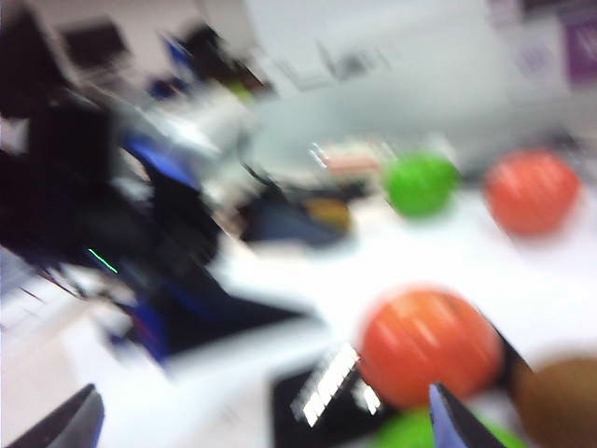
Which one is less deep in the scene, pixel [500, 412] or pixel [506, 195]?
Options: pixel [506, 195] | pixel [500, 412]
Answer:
pixel [500, 412]
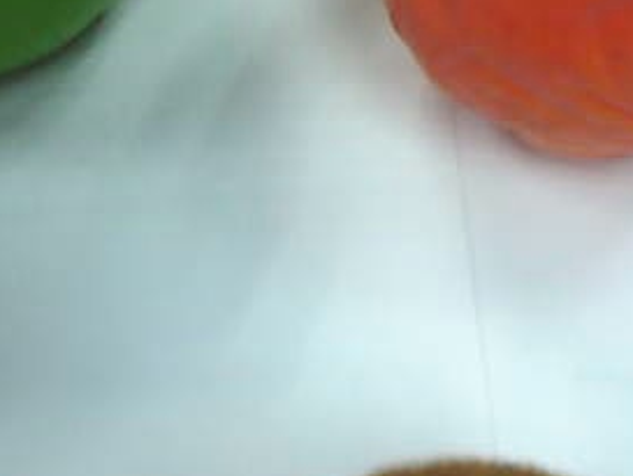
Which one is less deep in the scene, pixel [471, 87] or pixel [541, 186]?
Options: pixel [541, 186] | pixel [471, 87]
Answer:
pixel [471, 87]
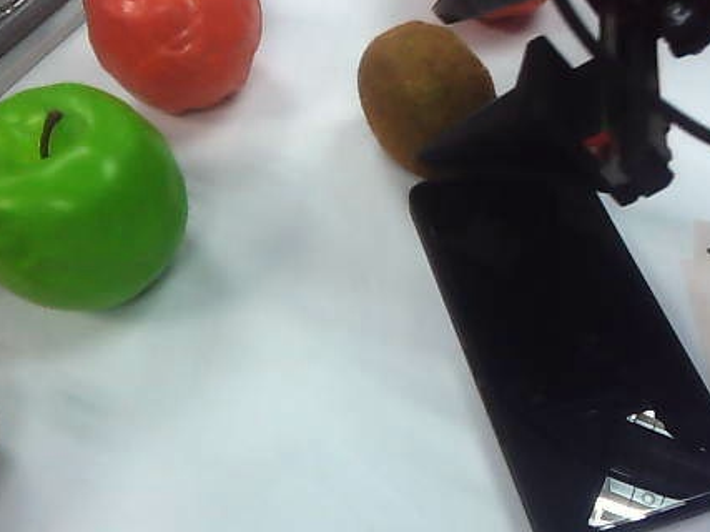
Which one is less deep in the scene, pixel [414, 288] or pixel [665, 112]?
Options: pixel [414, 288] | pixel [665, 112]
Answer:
pixel [665, 112]
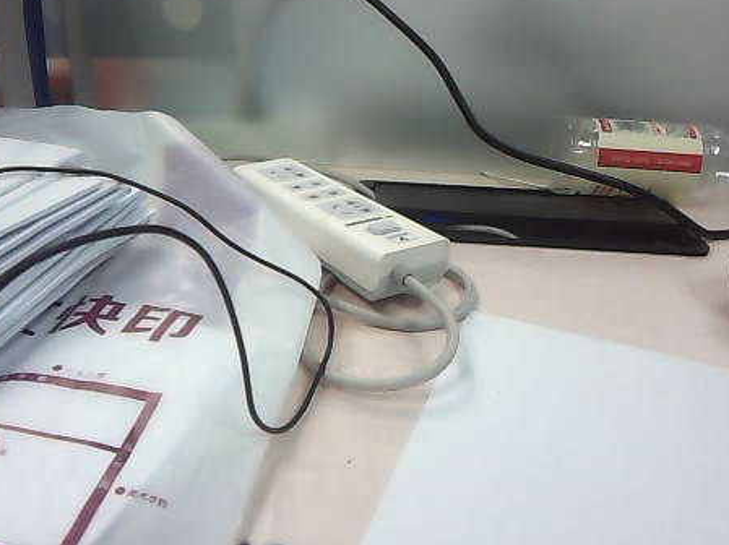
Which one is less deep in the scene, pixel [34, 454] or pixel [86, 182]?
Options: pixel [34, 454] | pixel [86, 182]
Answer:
pixel [34, 454]
